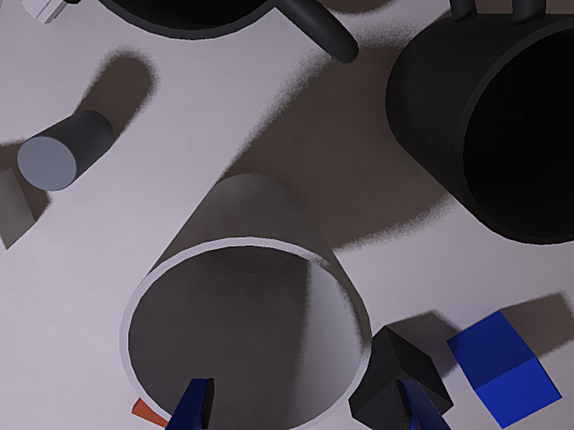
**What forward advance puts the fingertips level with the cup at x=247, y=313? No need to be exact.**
7 centimeters.

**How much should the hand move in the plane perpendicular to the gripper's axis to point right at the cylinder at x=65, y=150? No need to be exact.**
Left by 9 centimeters and up by 8 centimeters.

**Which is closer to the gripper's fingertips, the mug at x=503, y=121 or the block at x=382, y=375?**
The block.

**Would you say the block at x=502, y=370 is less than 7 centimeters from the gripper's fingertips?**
No.

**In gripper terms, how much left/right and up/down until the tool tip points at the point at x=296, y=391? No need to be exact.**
Left by 0 centimeters and down by 2 centimeters.

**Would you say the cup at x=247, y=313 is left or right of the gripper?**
Left.

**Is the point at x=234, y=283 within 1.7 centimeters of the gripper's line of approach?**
No.

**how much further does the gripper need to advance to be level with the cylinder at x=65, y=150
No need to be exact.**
5 centimeters.

